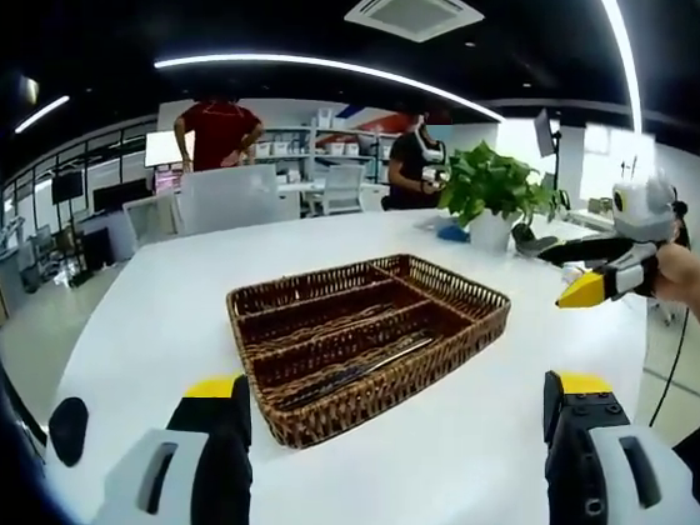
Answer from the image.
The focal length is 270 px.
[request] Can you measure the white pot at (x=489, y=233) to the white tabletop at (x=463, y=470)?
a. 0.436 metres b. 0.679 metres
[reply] b.
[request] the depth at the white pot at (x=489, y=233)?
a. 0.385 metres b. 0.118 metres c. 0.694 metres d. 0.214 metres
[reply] c.
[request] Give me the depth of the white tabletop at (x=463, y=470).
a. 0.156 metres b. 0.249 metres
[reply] a.
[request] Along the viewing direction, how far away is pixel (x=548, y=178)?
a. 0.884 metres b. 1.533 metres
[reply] b.
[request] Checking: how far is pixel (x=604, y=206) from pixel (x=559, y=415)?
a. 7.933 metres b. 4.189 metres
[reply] b.
